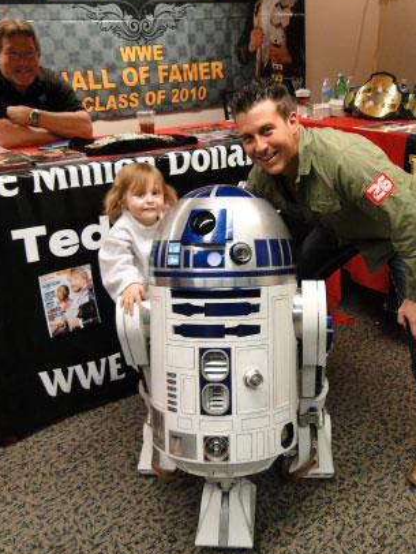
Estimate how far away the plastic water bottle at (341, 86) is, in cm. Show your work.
Edges: (343, 74), (337, 99)
True size ≈ 14.0 cm
Size in the image = √((343 − 337)² + (99 − 74)²) = 26 px
Focal length ≈ 510 px
Distance from the camera = focal length × true size ÷ size in the image = 510 × 14.0 ÷ 26 = 274.6 cm
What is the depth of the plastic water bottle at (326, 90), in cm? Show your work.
Edges: (326, 78), (326, 103)
True size ≈ 13.4 cm
Size in the image = 103 − 78 = 25 px
Distance from the camera = focal length × true size ÷ size in the image = 510 × 13.4 ÷ 25 = 273.4 cm
